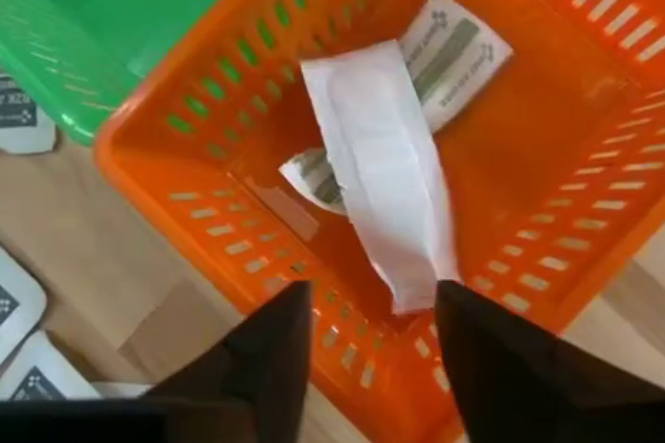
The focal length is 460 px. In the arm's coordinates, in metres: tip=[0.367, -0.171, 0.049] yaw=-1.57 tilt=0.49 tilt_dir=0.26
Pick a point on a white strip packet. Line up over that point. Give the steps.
White strip packet: at (379, 168)
Where the gripper would land: (385, 291)
Offset right in the image ≈ -0.001 m
Offset up in the image ≈ 0.037 m
Image right, in the arm's axes = (cos(yaw), sin(yaw)) = (cos(-1.57), sin(-1.57)) = (0.001, -1.000)
Image up, in the arm's axes = (-sin(yaw), cos(yaw)) = (1.000, 0.001)
Move = offset right · image right + offset up · image up = -0.001 · (0.001, -1.000) + 0.037 · (1.000, 0.001) = (0.037, 0.001) m
New position = tip + move = (0.367, -0.171) + (0.037, 0.001) = (0.404, -0.170) m
Distance to move = √(0.037² + 0.001²) = 0.037 m
Already lined up (within 0.02 m)? 0.037 ≥ 0.02, so no
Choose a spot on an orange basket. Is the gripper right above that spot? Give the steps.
Orange basket: at (613, 147)
Where the gripper would land: (385, 291)
Offset right in the image ≈ 0.073 m
Offset up in the image ≈ 0.046 m
Image right, in the arm's axes = (cos(yaw), sin(yaw)) = (cos(-1.57), sin(-1.57)) = (0.001, -1.000)
Image up, in the arm's axes = (-sin(yaw), cos(yaw)) = (1.000, 0.001)
Move = offset right · image right + offset up · image up = 0.073 · (0.001, -1.000) + 0.046 · (1.000, 0.001) = (0.046, -0.073) m
New position = tip + move = (0.367, -0.171) + (0.046, -0.073) = (0.413, -0.244) m
Distance to move = √(0.046² + (-0.073)²) = 0.086 m
Lined up (within 0.02 m)? 0.086 ≥ 0.02, so no
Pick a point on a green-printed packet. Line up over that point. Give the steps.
Green-printed packet: at (450, 54)
Where the gripper would land: (385, 291)
Offset right in the image ≈ 0.023 m
Offset up in the image ≈ 0.080 m
Image right, in the arm's axes = (cos(yaw), sin(yaw)) = (cos(-1.57), sin(-1.57)) = (0.001, -1.000)
Image up, in the arm's axes = (-sin(yaw), cos(yaw)) = (1.000, 0.001)
Move = offset right · image right + offset up · image up = 0.023 · (0.001, -1.000) + 0.080 · (1.000, 0.001) = (0.080, -0.023) m
New position = tip + move = (0.367, -0.171) + (0.080, -0.023) = (0.447, -0.194) m
Distance to move = √(0.080² + (-0.023)²) = 0.083 m
Already lined up (within 0.02 m)? 0.083 ≥ 0.02, so no
